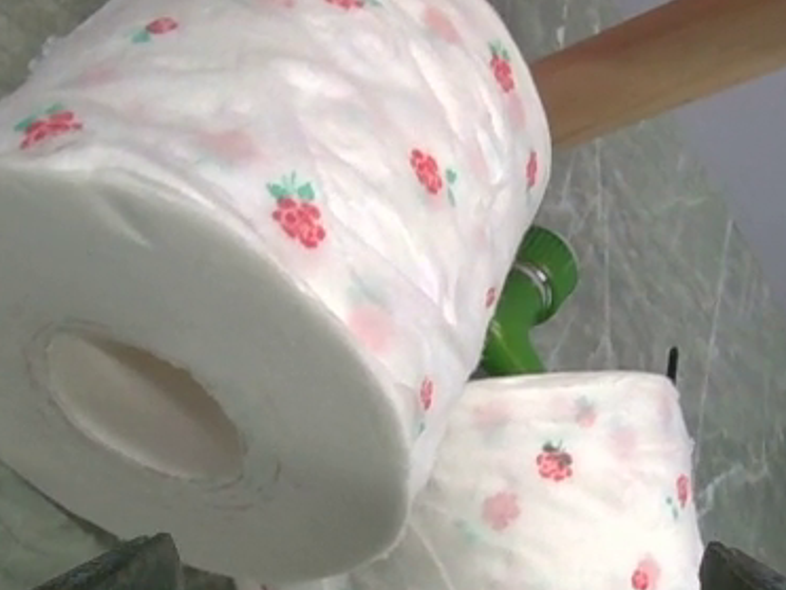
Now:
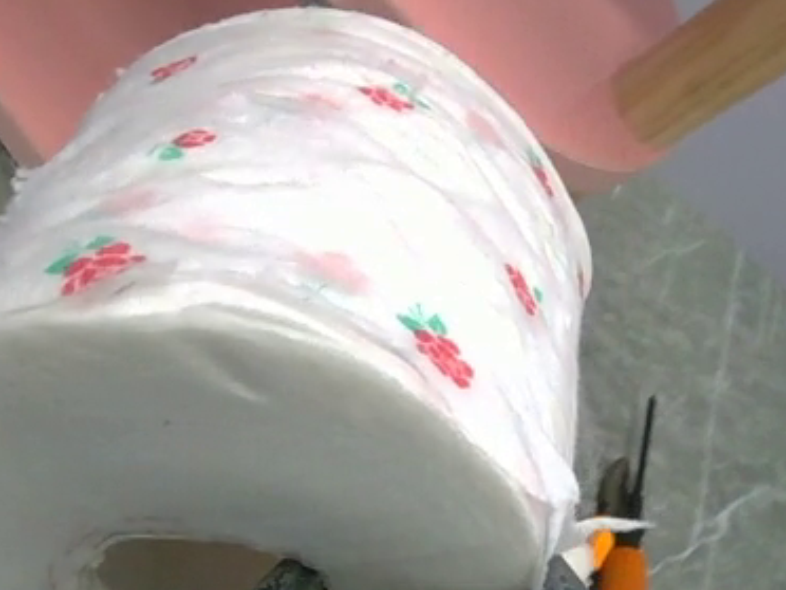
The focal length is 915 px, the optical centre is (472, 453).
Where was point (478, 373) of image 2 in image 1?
moved
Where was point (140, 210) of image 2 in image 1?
moved
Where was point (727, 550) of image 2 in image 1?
[711, 527]
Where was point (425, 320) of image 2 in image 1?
moved
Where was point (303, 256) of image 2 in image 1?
moved
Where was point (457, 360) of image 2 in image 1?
moved
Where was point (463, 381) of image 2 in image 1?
moved
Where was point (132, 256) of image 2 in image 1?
moved
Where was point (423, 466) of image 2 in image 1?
moved
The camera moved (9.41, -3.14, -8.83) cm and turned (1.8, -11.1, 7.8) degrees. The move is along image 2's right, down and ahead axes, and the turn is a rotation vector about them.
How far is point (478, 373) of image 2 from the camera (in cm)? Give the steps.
Same point in image 1: it moved, so can't triangulate
Depth ≈ 12.3 cm
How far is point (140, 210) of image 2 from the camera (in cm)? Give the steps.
Same point in image 1: it moved, so can't triangulate
Depth ≈ 11.6 cm
